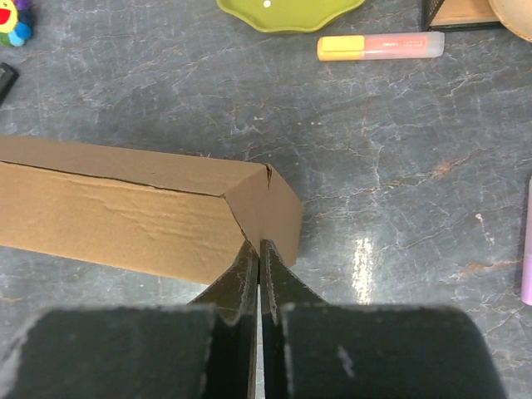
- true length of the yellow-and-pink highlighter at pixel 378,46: 11.8 centimeters
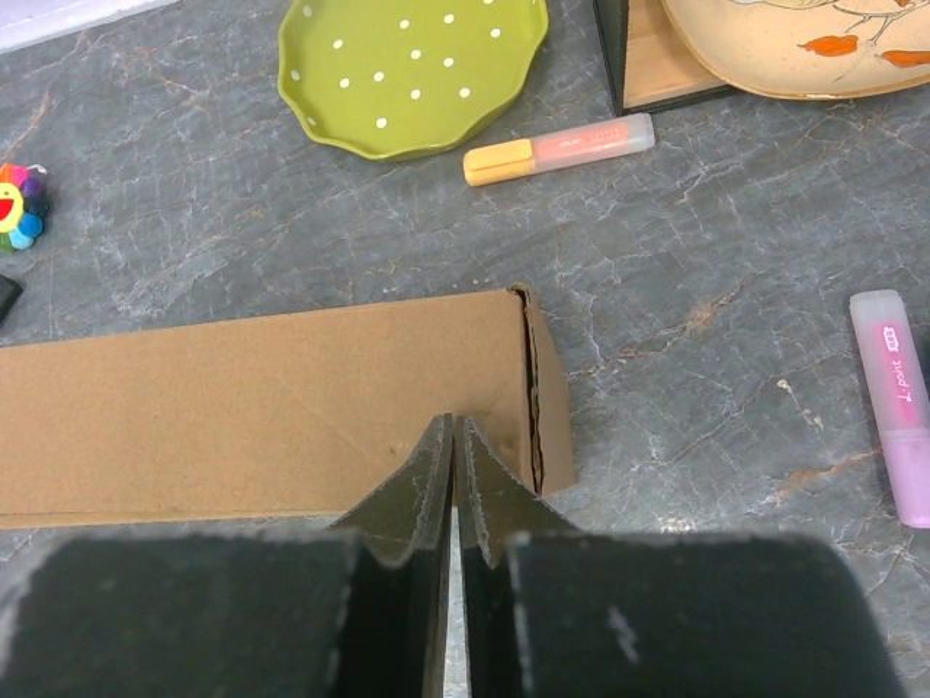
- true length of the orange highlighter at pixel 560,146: 11.7 centimeters
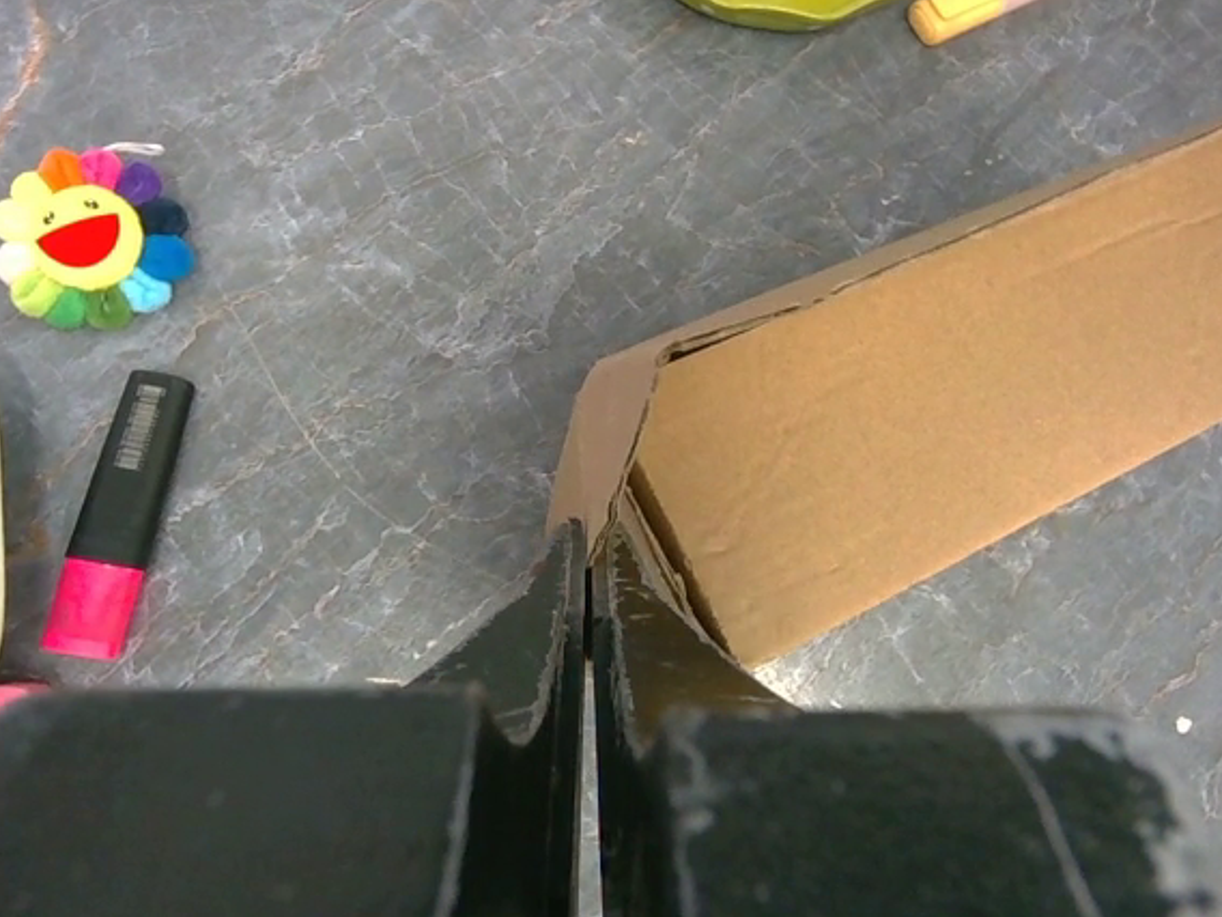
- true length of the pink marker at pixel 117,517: 10.5 centimeters
